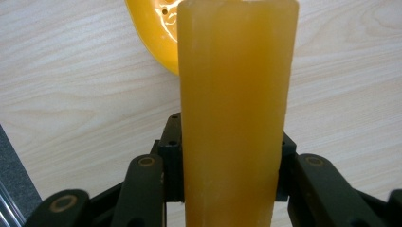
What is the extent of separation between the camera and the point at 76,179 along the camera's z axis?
0.687ft

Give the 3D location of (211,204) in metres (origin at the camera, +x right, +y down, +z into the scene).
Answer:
(0.003, 0.031, 0.071)

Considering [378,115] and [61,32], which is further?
[378,115]

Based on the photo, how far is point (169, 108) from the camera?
0.201 metres

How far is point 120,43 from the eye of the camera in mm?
182

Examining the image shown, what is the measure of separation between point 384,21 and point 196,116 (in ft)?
0.812

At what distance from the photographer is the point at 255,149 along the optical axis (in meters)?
0.063

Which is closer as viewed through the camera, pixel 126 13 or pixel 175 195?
pixel 175 195

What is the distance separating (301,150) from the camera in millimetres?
229

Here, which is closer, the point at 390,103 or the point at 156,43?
the point at 156,43

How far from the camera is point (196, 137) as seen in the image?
64 millimetres

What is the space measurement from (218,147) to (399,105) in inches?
10.78

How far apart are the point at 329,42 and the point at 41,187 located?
0.324 m

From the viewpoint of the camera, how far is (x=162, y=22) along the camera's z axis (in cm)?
14.6

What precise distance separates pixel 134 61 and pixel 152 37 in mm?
50

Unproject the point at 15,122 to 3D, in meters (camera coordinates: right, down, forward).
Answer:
(-0.171, 0.008, 0.189)

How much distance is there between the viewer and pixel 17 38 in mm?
172
